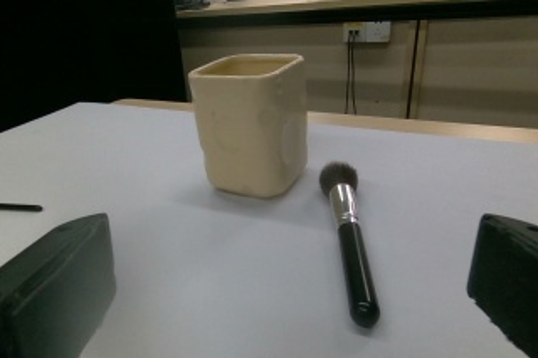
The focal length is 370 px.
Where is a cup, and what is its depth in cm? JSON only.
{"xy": [247, 91], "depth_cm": 27.2}
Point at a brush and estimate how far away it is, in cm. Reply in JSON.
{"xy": [337, 177], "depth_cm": 30.5}
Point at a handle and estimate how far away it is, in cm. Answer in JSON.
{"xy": [365, 310], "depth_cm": 19.7}
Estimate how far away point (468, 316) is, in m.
0.201
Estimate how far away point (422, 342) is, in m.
0.191
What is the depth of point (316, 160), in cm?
38.5
